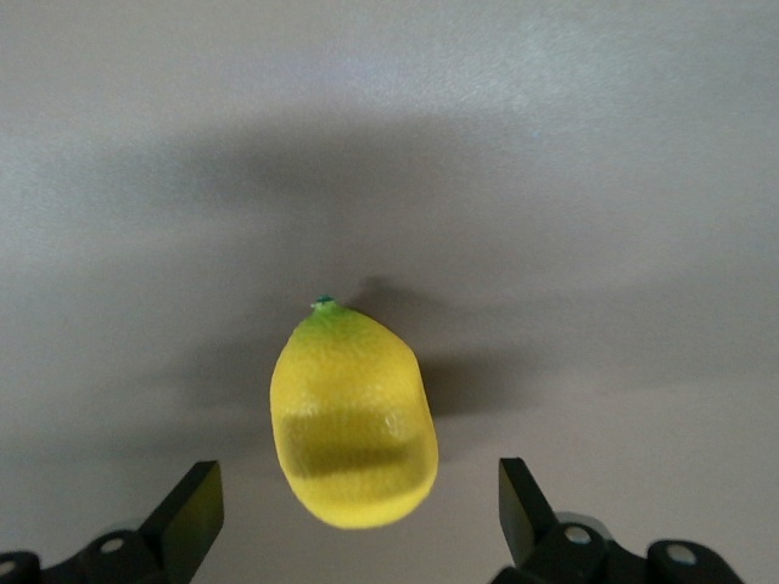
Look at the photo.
Operator: Estimate depth: the lemon at (x=356, y=441).
a. 0.32 metres
b. 0.17 metres
Robot: b
